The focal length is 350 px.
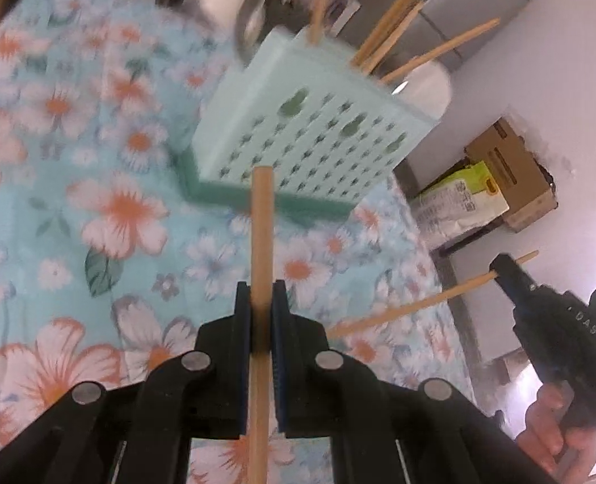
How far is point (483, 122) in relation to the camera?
1.827 metres

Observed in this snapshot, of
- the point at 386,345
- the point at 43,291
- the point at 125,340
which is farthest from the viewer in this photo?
the point at 386,345

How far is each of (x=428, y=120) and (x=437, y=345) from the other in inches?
10.57

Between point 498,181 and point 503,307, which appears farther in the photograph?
point 503,307

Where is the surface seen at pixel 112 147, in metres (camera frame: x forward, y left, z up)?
(0.214, 0.130, 0.065)

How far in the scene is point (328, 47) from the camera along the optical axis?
244mm

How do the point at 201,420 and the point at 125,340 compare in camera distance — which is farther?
the point at 125,340

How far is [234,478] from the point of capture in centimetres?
15.6

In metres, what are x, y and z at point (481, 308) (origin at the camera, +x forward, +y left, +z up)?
(1.752, -1.034, -0.390)

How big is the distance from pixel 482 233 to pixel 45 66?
1.909 meters

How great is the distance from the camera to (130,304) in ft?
0.573

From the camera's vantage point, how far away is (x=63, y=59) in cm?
21.2

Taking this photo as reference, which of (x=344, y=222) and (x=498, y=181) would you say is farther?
(x=498, y=181)

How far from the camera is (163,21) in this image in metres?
0.343

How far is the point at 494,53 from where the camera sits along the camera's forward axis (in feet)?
5.693

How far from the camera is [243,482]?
0.158 metres

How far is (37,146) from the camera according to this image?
168 millimetres

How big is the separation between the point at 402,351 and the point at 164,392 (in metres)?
0.298

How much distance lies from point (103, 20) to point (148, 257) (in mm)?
274

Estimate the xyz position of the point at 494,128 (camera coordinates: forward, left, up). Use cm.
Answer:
(149.7, -100.8, 53.7)

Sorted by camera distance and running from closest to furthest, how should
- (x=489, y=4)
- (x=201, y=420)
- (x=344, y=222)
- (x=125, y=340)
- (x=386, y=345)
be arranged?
(x=201, y=420) → (x=125, y=340) → (x=386, y=345) → (x=344, y=222) → (x=489, y=4)

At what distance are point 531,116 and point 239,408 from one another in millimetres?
2156

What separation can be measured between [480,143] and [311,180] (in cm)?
161.7
